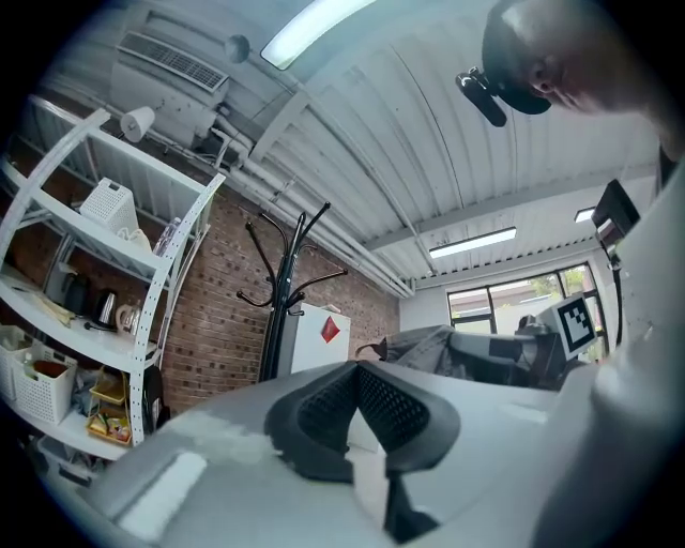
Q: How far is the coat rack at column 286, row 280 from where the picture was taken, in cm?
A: about 48.7 cm
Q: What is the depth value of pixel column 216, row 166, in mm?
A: about 1020 mm
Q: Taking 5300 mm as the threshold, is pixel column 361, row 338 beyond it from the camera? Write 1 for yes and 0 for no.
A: 0
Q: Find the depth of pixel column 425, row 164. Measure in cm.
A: about 128.8 cm
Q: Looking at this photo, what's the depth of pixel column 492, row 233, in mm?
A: about 1490 mm
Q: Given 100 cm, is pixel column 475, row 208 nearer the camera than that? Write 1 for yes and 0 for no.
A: 0
